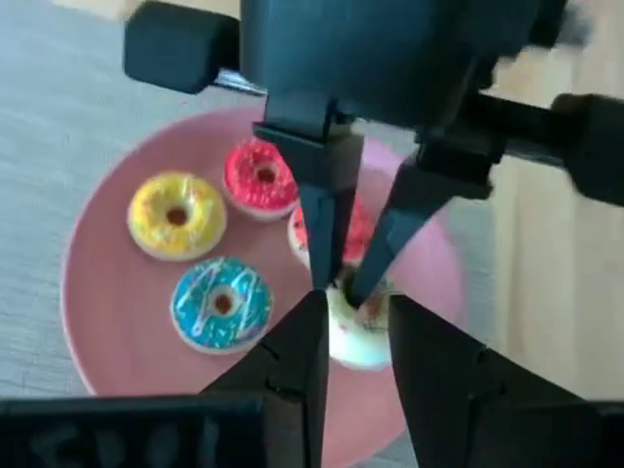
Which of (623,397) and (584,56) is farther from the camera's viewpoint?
(584,56)

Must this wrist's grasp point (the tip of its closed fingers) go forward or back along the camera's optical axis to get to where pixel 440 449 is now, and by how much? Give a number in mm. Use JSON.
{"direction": "back", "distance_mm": 33}

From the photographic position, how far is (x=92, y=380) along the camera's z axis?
0.194 meters

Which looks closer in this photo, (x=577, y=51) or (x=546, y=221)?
(x=546, y=221)

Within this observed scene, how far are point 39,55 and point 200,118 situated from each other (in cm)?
13.2

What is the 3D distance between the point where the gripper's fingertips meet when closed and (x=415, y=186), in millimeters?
56

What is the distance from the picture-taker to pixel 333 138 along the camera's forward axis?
0.154 metres

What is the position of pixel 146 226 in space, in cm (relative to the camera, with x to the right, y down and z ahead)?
(-8.7, -0.4, 22.5)

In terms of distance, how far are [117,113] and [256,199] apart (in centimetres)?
11.7

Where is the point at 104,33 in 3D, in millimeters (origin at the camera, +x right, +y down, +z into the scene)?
(-147, -143, 303)

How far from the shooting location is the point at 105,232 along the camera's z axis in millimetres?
229

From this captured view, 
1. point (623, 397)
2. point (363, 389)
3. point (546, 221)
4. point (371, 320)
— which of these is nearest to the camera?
point (371, 320)

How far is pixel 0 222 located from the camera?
0.783ft

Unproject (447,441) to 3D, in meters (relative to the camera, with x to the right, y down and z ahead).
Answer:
(0.024, 0.036, 0.072)

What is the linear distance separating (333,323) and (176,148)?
5.75 inches

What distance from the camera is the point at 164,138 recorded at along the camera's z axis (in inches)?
9.69

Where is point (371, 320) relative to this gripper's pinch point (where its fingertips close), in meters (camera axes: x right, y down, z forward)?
(0.011, 0.016, 0.069)

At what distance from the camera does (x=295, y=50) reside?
9.6 cm

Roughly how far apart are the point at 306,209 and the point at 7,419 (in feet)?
0.454

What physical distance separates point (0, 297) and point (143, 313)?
0.243 feet

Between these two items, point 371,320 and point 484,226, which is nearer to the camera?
point 371,320

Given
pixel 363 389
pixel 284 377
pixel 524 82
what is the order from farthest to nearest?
pixel 524 82 > pixel 363 389 > pixel 284 377

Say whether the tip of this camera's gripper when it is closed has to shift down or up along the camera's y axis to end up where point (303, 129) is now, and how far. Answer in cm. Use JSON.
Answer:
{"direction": "up", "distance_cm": 5.7}

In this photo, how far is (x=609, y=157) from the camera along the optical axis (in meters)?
0.116

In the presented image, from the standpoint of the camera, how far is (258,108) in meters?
0.264

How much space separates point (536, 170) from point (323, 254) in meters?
0.228

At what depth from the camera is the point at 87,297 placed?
0.214 m
